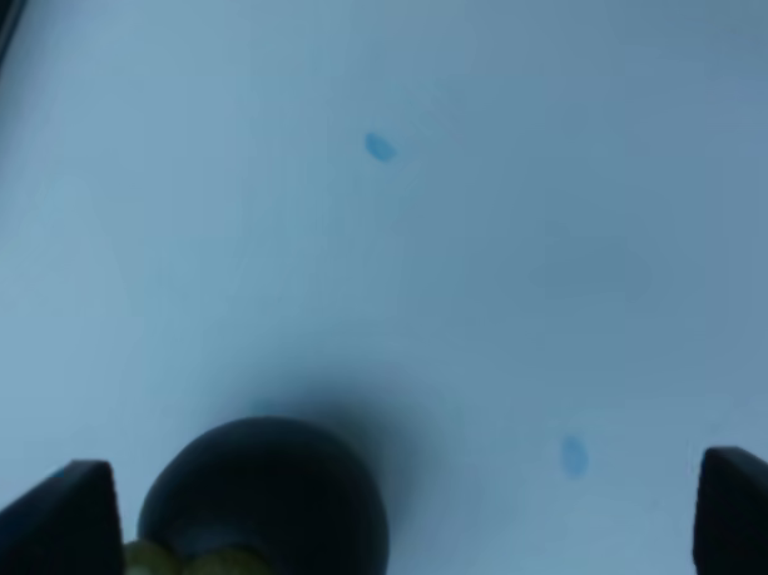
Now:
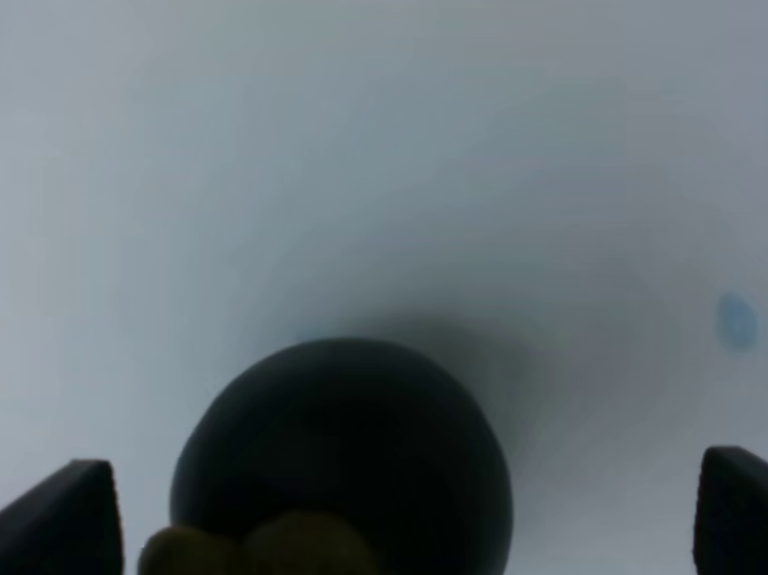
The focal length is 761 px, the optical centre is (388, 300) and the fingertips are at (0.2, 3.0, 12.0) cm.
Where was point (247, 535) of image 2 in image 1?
[192, 559]
